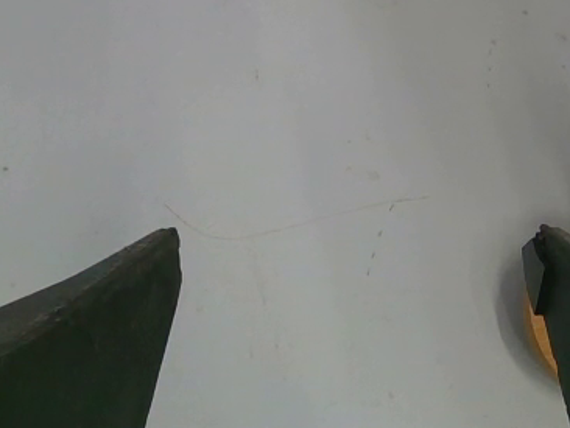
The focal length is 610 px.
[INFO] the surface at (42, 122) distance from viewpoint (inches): 15.1
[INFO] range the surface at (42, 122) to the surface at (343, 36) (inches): 8.1
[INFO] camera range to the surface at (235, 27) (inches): 16.7
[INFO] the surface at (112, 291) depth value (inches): 4.6
